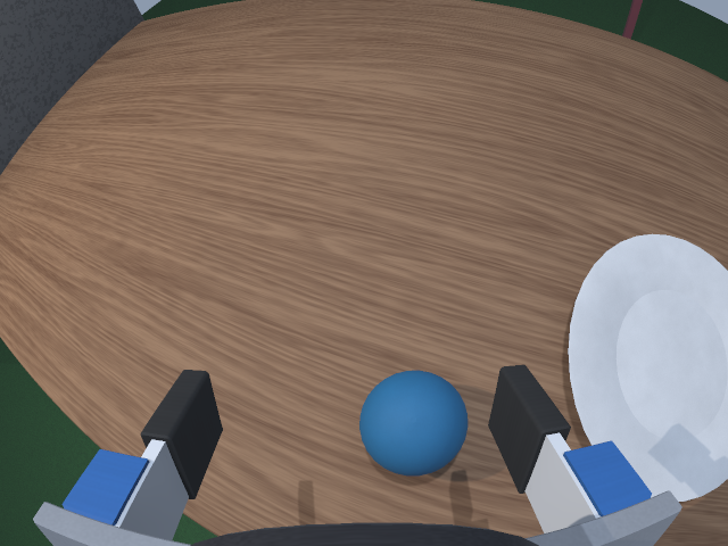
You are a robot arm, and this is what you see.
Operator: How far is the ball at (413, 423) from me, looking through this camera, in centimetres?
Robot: ~18.5cm
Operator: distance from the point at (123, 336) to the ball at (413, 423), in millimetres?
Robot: ~290mm
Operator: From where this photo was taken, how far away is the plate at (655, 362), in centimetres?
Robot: ~22.8cm
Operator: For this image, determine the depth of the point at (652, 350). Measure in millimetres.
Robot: ~233mm
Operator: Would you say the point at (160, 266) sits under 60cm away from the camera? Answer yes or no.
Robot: Yes
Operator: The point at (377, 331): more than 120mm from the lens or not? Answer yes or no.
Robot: Yes
